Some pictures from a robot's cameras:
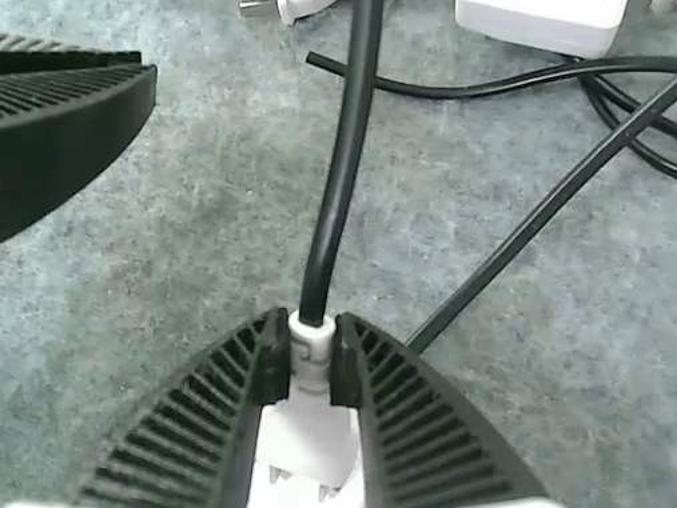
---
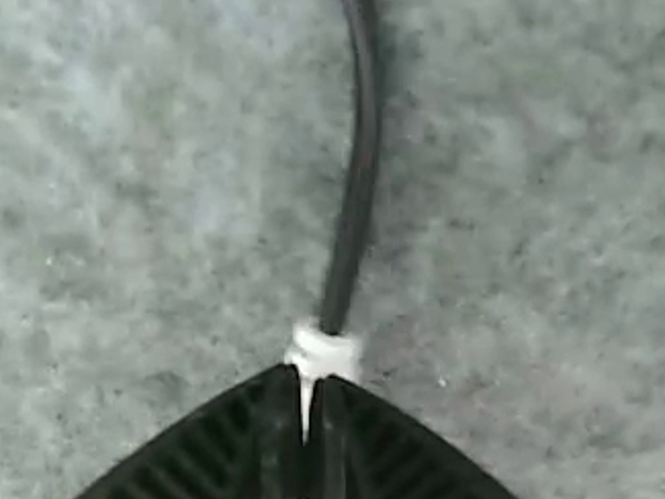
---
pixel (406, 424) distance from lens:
115 mm
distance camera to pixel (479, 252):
127 mm
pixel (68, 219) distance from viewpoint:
131 mm
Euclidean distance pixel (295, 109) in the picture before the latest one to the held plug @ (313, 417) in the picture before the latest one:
121 mm
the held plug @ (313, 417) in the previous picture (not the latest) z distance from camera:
133 mm
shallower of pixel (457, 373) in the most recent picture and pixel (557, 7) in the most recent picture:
pixel (557, 7) in the most recent picture
